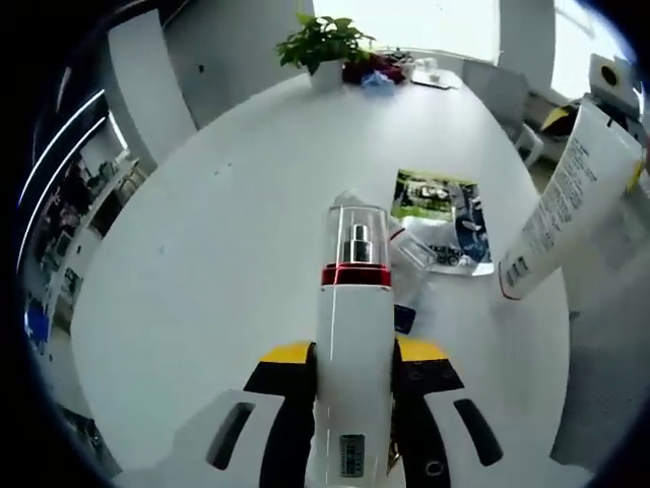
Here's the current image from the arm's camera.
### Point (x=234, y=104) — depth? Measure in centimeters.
~197.0 cm

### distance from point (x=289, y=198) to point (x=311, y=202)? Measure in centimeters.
~3.6 cm

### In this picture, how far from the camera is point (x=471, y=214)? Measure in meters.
~0.228 m

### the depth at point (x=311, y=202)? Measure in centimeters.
~27.5 cm

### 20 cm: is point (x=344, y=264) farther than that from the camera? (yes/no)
No

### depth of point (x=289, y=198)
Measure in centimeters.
~28.7 cm

